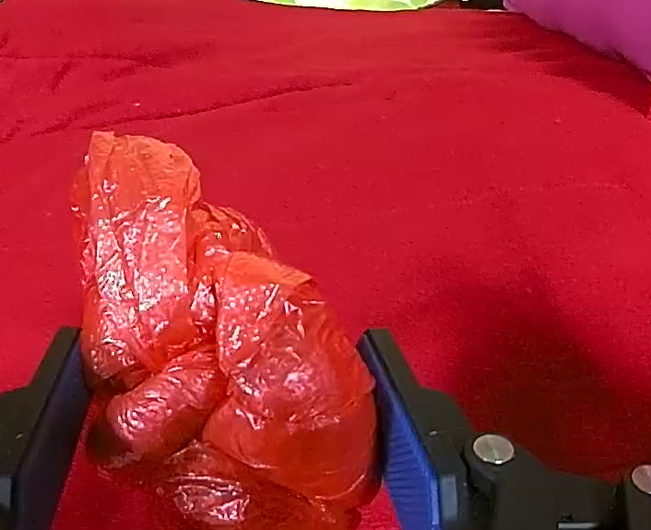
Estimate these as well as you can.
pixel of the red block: Can't see any red block.
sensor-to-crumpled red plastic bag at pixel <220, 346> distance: 4 in.
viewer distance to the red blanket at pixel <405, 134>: 16 in.
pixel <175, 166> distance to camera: 4 in.
